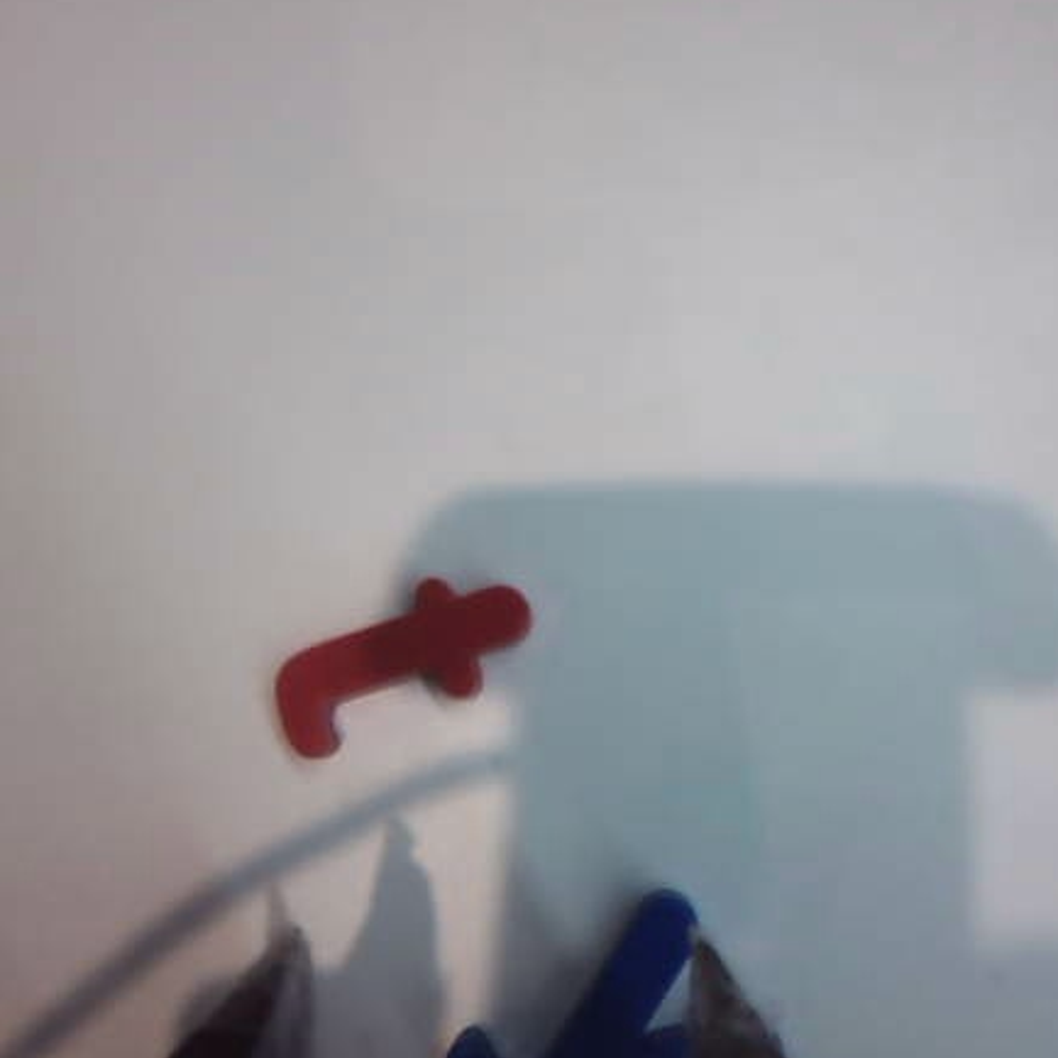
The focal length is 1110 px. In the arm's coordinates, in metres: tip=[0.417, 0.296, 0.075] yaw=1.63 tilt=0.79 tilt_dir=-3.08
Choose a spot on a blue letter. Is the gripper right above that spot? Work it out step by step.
Blue letter: at (577, 1032)
Where the gripper would land: (523, 917)
Gap right in the picture: about 0.006 m
Gap up in the picture: about -0.011 m
Picture right, in the arm's axes = (cos(yaw), sin(yaw)) = (cos(1.63), sin(1.63)) = (-0.059, 0.998)
Picture up, in the arm's axes = (-sin(yaw), cos(yaw)) = (-0.998, -0.059)
Move = gap right * picture right + gap up * picture up = 0.006 * (-0.059, 0.998) + (-0.011) * (-0.998, -0.059) = (0.011, 0.007) m
Target = tip + move = (0.417, 0.296) + (0.011, 0.007) = (0.428, 0.303) m
Length of the move = sqrt(0.011^2 + 0.007^2) = 0.013 m
Lined up (within 0.02 m)? 0.013 < 0.02, so yes
